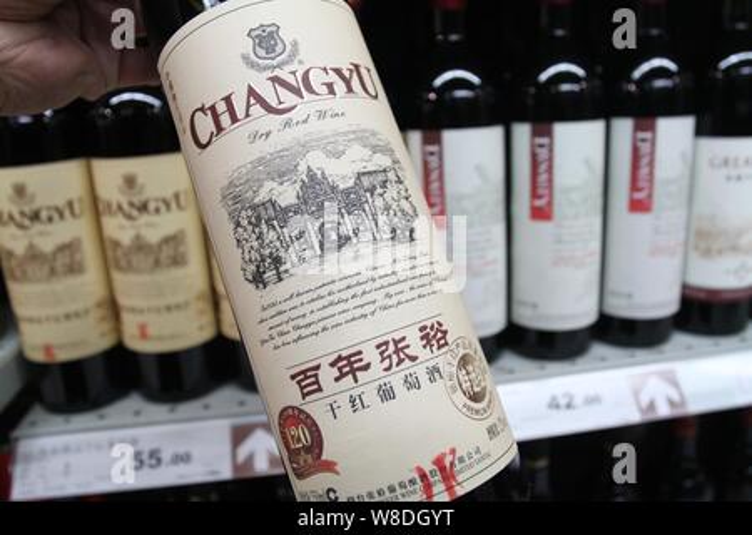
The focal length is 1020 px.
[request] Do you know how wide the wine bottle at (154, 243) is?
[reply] Approximately 0.060 m
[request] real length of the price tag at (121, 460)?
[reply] Approximately 0.135 m
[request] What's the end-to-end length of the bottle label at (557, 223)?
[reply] Approximately 0.139 m
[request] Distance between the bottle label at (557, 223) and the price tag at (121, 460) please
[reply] Approximately 0.319 m
